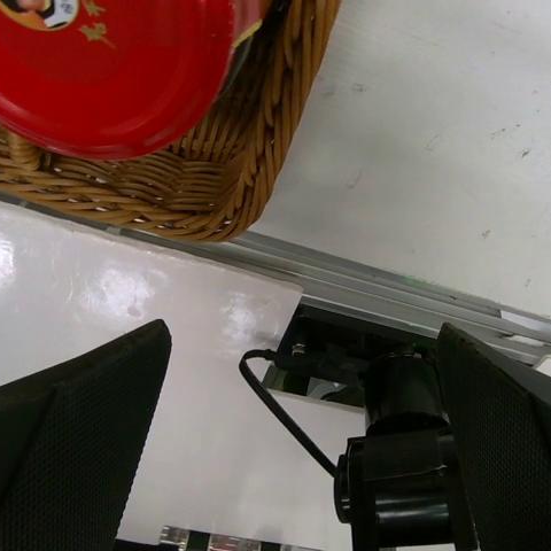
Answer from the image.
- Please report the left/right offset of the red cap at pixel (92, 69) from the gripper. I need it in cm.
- 3.8 cm to the left
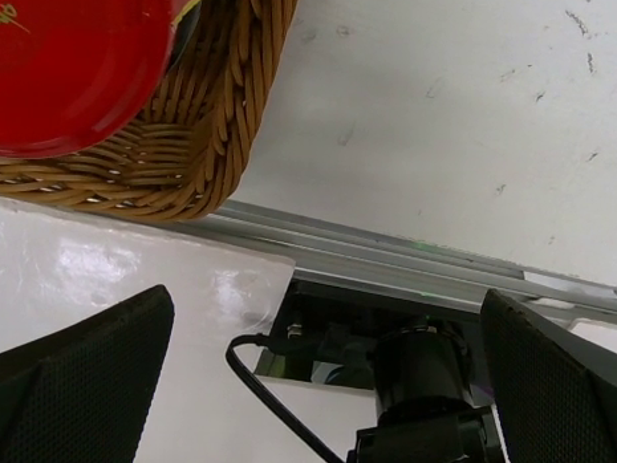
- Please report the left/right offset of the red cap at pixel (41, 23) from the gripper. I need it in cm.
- 4.1 cm to the left
